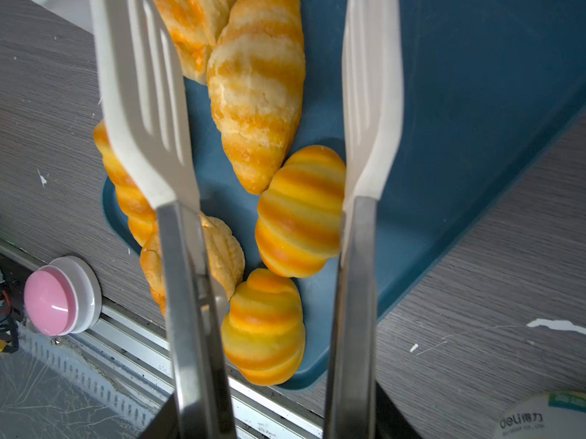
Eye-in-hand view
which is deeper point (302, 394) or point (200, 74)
Point (302, 394), by depth.
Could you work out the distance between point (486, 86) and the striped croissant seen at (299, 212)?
The distance is about 136 millimeters.
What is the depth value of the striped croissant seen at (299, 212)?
149 millimeters or so.
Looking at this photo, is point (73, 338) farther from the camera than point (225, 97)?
Yes
